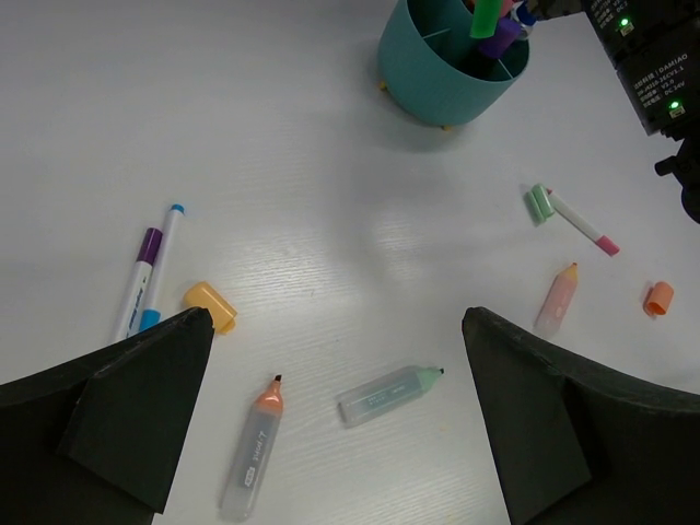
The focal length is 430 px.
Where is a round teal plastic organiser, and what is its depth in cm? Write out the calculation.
Position in the image: (427, 41)
Opposite edges: (386, 26), (499, 96)
Apparent size = √((499 − 386)² + (96 − 26)²) = 133 px
True size ≈ 13.6 cm
Depth = focal length × true size / apparent size = 430 × 13.6 / 133 = 44.0 cm
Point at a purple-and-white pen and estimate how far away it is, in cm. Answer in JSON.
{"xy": [127, 317], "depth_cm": 31.6}
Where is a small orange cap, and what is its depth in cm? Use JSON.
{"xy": [660, 298], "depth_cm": 51.7}
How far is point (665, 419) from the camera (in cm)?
5.4
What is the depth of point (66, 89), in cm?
36.0
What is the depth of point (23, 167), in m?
0.330
